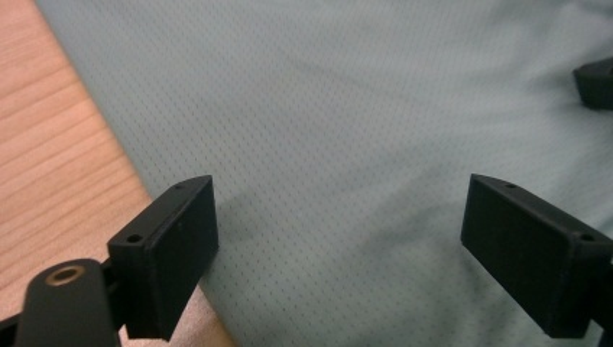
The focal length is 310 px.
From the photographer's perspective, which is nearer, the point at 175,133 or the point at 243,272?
the point at 243,272

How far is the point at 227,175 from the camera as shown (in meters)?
0.10

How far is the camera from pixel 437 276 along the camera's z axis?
9.4 cm

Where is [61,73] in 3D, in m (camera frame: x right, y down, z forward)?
(-0.106, -0.044, 0.135)

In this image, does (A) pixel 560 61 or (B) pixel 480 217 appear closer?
(B) pixel 480 217

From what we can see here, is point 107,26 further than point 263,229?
Yes

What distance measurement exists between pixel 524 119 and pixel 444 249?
80 millimetres

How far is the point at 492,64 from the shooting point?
0.15m

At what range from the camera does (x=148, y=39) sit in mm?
142

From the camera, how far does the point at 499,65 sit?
0.15m

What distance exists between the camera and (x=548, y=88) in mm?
147

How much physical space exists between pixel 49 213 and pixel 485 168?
0.524ft

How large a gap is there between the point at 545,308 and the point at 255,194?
7.9 cm

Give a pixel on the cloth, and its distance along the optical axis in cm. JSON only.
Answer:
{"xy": [347, 123], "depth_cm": 12.3}

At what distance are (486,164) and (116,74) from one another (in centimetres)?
15.6

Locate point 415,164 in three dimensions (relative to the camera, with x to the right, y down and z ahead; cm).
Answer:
(3.9, -0.3, 11.4)

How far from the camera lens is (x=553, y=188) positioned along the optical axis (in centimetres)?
11.4

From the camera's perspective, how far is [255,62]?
0.14 m
